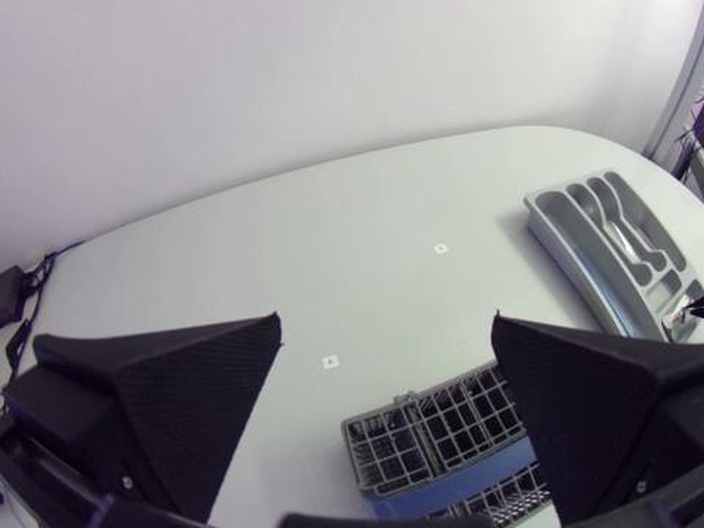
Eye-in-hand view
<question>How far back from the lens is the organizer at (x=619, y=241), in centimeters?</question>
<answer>44.5 cm</answer>
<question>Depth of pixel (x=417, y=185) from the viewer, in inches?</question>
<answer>22.7 in</answer>
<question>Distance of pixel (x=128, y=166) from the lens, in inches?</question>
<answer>19.0 in</answer>
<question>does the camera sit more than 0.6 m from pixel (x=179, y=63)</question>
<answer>No</answer>
